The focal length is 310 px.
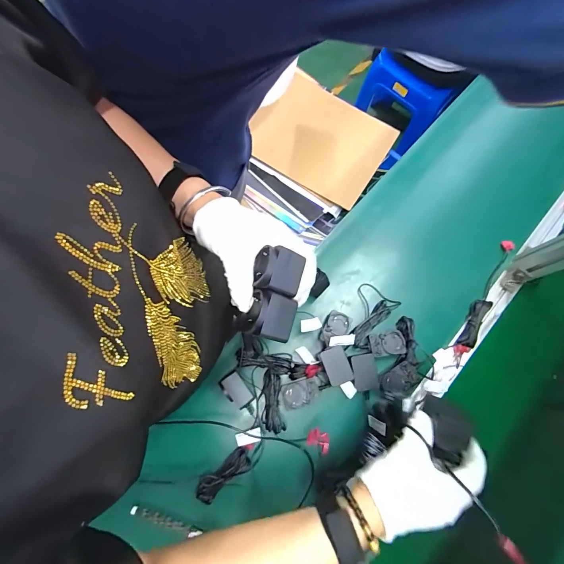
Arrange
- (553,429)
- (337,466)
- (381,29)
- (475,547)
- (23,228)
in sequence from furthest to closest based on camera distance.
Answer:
(553,429) > (475,547) > (337,466) > (23,228) > (381,29)

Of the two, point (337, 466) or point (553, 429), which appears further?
point (553, 429)

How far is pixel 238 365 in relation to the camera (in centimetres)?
54.2

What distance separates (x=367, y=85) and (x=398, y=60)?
5.80 inches

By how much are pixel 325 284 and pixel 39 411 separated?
0.443m

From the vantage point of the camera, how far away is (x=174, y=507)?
48.9cm

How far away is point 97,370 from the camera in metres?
0.189

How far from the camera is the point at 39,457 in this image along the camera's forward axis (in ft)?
0.531

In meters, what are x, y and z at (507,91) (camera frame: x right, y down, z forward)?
(0.096, -0.081, 0.134)

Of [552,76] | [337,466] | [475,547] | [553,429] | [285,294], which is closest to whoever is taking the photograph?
[552,76]

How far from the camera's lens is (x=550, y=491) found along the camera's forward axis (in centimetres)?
66.8

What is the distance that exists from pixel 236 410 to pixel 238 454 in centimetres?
6.6

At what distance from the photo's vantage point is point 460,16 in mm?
114

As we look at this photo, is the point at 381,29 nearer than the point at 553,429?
Yes

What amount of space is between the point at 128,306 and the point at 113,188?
80 mm

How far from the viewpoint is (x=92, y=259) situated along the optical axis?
0.198m

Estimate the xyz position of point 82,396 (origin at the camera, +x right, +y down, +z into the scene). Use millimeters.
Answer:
(-116, 67, 182)

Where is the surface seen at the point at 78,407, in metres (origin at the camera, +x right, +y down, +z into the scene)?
(-0.117, 0.072, 0.180)

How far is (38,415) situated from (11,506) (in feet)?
0.129

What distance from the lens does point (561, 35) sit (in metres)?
0.099

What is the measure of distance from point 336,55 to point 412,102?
959mm

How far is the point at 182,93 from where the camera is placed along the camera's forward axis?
0.947ft

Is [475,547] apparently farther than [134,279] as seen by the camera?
Yes
